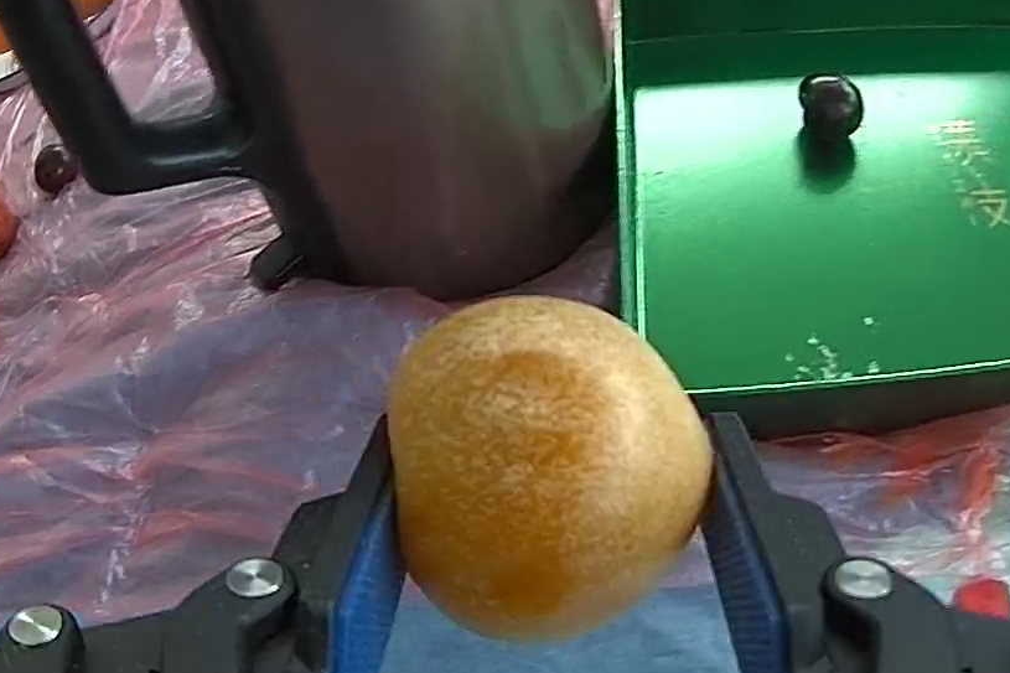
Query: State which way the green tray near column 995, row 244 must move sideways for it to be horizontally centred in the photo.
Result: left
Query: With the gripper camera view in mind, would the pale round fruit near column 548, row 445 be narrower than 6cm? (yes/no)
Result: yes
Query: In the camera image, is the green tray near column 995, row 244 up or down from the pale round fruit near column 548, row 445?
Result: up
Query: Which horizontal direction in the frame leads the green tray near column 995, row 244 to the pale round fruit near column 548, row 445?
Result: left
Query: The pale round fruit near column 548, row 445 is the goal; which way does the green tray near column 995, row 244 move relative to the camera: farther or closer?
Result: closer
